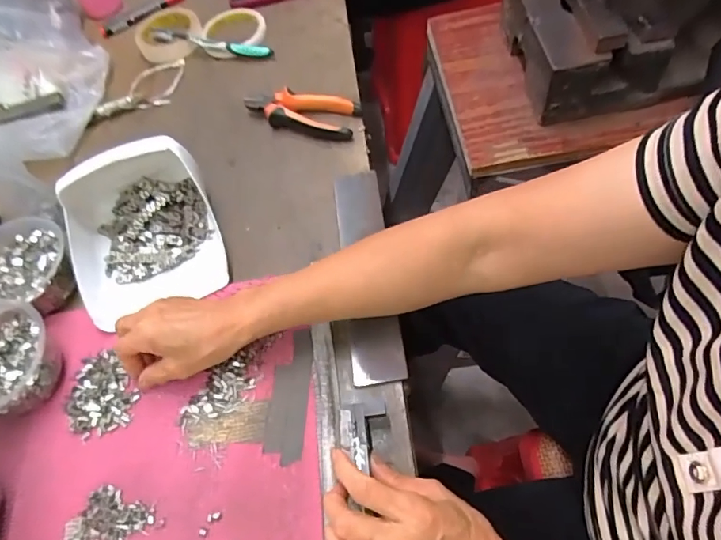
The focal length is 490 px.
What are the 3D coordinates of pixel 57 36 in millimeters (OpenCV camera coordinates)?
(-453, -346, 733)

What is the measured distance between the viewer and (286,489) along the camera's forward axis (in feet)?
1.27

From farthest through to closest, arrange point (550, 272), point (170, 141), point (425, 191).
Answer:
point (425, 191) → point (170, 141) → point (550, 272)

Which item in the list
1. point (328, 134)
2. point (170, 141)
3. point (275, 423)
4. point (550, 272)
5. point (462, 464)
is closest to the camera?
point (550, 272)

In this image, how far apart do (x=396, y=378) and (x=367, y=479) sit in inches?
4.48

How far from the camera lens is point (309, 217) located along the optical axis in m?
0.54

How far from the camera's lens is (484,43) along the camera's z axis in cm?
71.1

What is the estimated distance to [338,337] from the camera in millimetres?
459

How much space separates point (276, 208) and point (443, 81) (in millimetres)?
308

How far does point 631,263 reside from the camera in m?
0.35

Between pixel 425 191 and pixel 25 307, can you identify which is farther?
pixel 425 191

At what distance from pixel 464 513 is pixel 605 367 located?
299 mm

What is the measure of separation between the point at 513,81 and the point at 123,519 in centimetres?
65.5

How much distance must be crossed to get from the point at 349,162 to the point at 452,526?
0.40m

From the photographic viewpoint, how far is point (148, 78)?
2.303ft

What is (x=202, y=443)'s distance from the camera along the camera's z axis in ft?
1.36

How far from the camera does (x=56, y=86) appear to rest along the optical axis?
2.299ft

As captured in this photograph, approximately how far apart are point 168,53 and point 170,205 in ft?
1.02

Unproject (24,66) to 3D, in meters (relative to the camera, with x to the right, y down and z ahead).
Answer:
(-0.489, -0.295, 0.710)

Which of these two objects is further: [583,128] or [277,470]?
[583,128]

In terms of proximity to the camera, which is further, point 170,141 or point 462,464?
point 462,464

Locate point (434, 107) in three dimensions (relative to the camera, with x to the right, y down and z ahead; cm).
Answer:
(12.2, -26.8, 83.2)

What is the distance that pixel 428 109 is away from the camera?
2.745 ft
